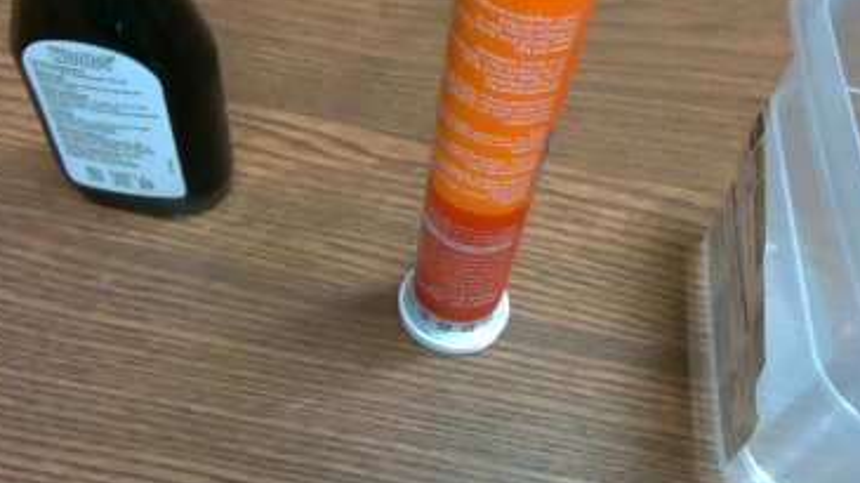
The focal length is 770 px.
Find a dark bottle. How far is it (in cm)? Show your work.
Pixel: (111, 41)
Edges: (11, 52), (205, 25)
Size in pixels = sqrt((205 - 11)**2 + (52 - 25)**2) = 196 px
True size ~ 4.8 cm
Distance from the camera = focal length * true size / size in pixels = 770 * 4.8 / 196 = 18.9 cm
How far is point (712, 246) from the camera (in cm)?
26.8
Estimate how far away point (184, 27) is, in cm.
19.9
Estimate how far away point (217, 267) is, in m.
0.238
